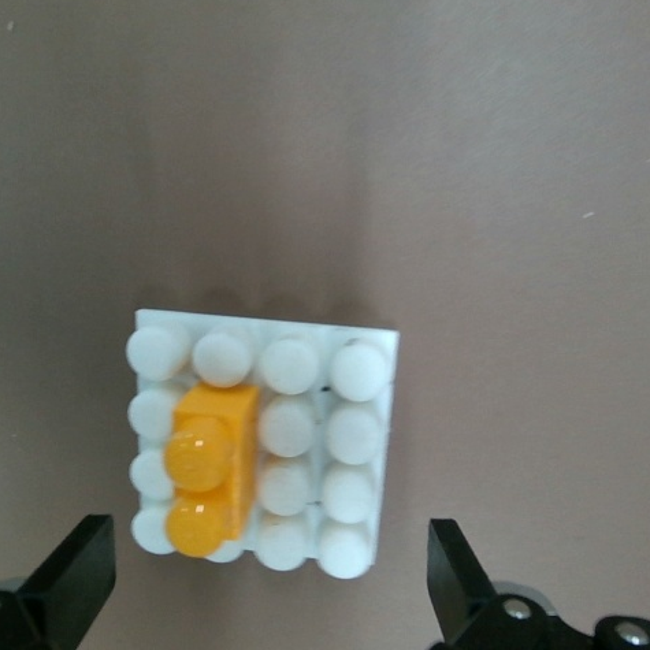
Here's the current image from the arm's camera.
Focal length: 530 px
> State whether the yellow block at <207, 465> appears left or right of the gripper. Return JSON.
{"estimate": "left"}
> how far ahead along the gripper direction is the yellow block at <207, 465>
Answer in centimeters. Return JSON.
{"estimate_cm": 4.7}
